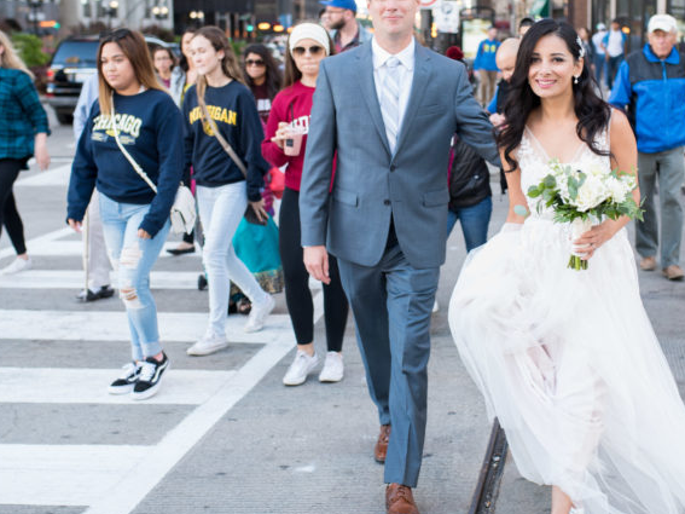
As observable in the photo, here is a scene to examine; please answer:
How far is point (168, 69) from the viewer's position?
11381mm

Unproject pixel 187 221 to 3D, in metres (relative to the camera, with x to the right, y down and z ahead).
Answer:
(-0.90, -0.21, 6.37)

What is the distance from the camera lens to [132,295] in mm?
5926

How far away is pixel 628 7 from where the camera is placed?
36835 mm

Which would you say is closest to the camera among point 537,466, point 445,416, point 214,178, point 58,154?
point 537,466

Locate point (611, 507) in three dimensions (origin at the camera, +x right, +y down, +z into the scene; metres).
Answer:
(0.97, 0.90, 3.83)

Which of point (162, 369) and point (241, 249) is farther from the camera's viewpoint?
point (241, 249)

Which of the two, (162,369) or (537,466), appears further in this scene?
(162,369)

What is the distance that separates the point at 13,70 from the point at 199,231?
254cm

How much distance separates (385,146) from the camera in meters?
4.22

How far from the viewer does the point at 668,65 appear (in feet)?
27.1

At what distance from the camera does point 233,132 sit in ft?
21.8

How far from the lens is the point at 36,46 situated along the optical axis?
43074mm

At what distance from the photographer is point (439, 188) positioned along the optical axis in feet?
14.2

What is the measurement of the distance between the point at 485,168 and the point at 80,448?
2834mm

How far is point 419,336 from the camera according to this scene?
428 centimetres

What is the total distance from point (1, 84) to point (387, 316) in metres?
5.40

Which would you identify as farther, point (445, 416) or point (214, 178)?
point (214, 178)

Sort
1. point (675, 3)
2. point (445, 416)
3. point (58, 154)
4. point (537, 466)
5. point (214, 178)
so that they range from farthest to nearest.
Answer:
point (675, 3)
point (58, 154)
point (214, 178)
point (445, 416)
point (537, 466)

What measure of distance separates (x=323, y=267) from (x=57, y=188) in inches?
427

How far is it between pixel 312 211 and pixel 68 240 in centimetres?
712

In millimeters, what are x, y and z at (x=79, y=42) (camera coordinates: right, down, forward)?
(-5989, -4897, 24962)

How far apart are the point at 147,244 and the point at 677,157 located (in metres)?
4.45
